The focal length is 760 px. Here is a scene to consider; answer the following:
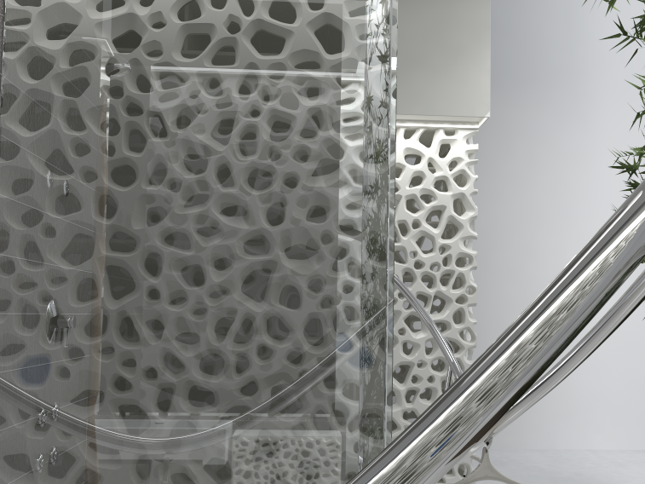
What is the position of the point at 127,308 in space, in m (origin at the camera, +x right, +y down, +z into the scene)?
(-0.43, 0.15, 1.68)

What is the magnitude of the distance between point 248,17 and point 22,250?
0.72m

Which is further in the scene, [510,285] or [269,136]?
[510,285]

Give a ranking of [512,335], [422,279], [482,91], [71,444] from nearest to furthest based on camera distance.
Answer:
[512,335], [71,444], [482,91], [422,279]

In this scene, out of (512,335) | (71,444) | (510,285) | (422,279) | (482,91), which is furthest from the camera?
(510,285)

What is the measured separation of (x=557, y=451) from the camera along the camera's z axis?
8.38 m

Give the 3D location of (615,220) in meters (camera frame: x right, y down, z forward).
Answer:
(0.33, -0.02, 0.85)

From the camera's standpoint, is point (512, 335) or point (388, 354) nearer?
point (512, 335)

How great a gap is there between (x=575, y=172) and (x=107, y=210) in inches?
313

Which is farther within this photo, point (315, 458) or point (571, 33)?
point (571, 33)

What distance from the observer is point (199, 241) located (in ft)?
5.57

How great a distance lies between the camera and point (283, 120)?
5.67ft

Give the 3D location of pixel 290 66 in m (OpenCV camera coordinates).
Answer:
(-0.07, -0.40, 1.74)

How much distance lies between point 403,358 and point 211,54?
16.0 ft

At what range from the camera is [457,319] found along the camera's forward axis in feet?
21.9

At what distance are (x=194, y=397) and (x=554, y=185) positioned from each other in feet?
25.6

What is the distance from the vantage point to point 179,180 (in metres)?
1.71

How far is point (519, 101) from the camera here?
8884mm

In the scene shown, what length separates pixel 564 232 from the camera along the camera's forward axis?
8.75 m

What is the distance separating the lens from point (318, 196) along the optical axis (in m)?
1.71

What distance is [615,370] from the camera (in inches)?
339

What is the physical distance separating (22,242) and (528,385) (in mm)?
1275

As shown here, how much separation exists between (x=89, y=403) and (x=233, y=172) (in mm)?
599
